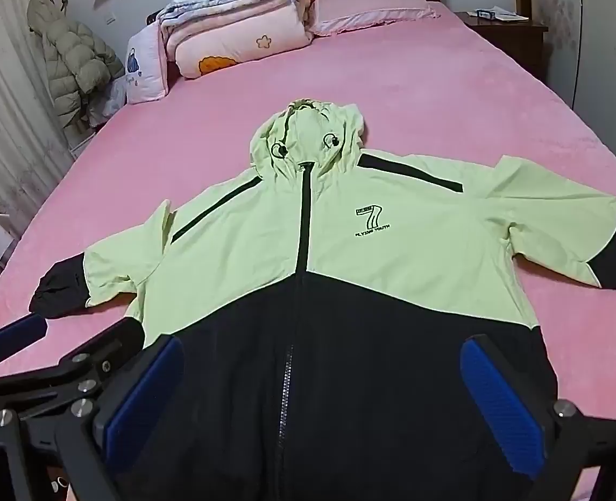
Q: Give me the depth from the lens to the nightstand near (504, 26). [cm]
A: 114.6 cm
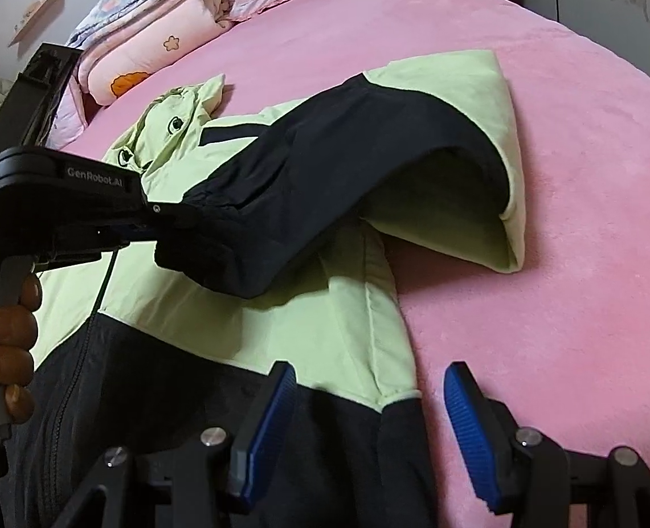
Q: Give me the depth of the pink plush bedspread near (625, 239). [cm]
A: 12.9 cm
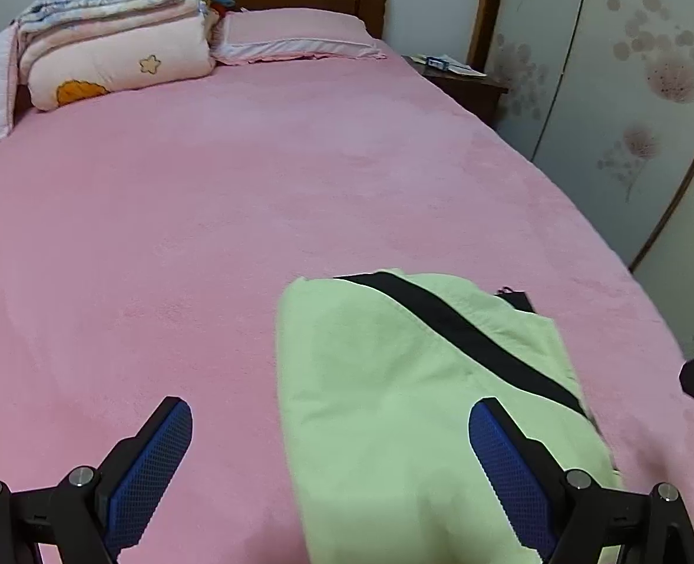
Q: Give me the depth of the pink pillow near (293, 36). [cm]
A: 108.1 cm
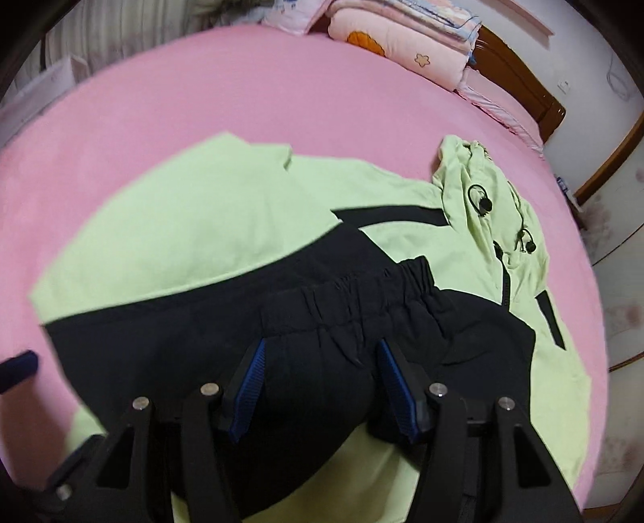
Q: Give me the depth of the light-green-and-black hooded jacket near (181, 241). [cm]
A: 13.4 cm
